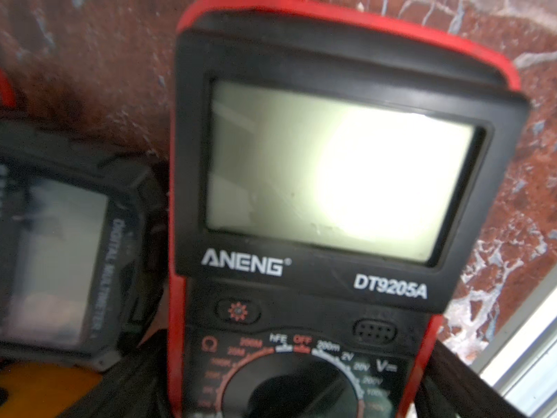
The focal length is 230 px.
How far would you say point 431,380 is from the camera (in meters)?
0.073

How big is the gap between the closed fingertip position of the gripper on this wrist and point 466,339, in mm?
85

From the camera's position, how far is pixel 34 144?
2.51 inches

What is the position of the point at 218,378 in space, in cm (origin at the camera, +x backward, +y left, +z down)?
(-7.1, 1.8, 4.7)

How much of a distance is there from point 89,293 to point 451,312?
0.139 meters

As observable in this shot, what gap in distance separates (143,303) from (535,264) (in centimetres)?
15.3

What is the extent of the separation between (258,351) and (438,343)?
0.061 meters

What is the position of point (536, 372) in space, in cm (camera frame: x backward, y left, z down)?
(-10.8, -12.7, 7.5)

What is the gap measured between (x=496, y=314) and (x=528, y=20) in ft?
0.356

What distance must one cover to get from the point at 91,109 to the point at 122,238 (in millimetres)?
51

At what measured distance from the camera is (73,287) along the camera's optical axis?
0.230 ft

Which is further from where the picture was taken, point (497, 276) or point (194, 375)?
point (497, 276)

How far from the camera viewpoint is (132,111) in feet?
0.287

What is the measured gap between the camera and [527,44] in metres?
0.073

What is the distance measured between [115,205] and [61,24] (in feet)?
0.210

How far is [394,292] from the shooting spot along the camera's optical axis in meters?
0.061

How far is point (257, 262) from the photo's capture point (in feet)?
0.200

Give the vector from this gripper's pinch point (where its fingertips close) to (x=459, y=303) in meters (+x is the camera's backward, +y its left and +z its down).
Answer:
(-0.006, -0.077, -0.010)

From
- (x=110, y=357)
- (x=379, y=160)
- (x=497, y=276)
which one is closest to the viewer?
(x=379, y=160)

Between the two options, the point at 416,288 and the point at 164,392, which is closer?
the point at 416,288

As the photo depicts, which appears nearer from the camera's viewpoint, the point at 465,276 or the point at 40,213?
the point at 40,213

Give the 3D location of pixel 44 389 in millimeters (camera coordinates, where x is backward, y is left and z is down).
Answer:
(-96, 91, 66)

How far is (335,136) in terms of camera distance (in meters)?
0.054

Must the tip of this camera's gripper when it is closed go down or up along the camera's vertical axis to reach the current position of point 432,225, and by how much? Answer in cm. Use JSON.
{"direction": "up", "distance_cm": 4.6}

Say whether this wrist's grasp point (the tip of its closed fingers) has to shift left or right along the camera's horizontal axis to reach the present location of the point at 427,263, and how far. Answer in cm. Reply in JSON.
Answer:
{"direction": "right", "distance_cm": 3.4}

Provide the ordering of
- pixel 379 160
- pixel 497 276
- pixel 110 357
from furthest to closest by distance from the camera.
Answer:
pixel 497 276 → pixel 110 357 → pixel 379 160

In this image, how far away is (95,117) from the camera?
0.089 meters
